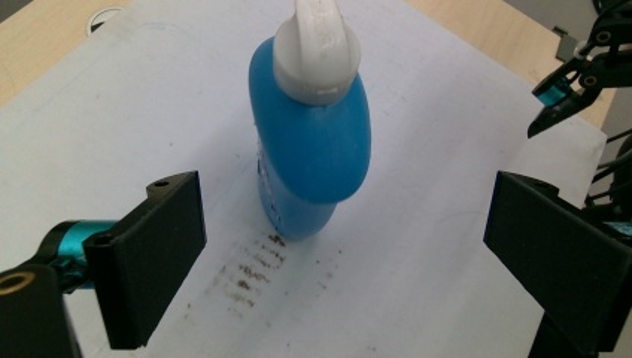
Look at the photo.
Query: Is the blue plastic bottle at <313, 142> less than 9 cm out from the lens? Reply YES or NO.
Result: NO
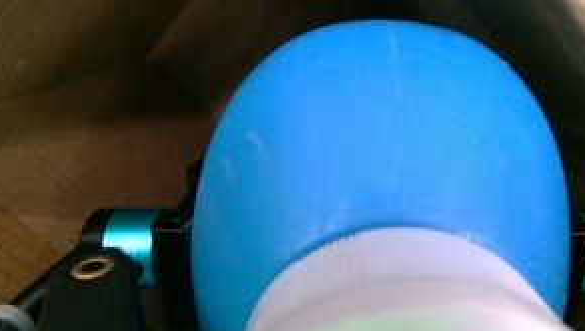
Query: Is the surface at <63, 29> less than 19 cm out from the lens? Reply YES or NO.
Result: YES
